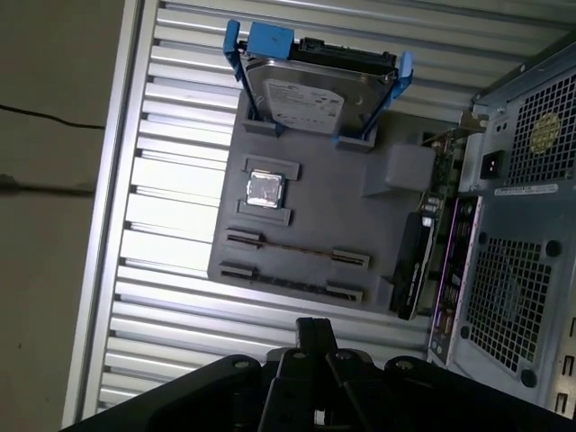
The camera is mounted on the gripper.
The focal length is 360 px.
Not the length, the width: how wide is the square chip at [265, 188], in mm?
approx. 36 millimetres
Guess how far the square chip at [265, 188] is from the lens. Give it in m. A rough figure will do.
approx. 0.36 metres
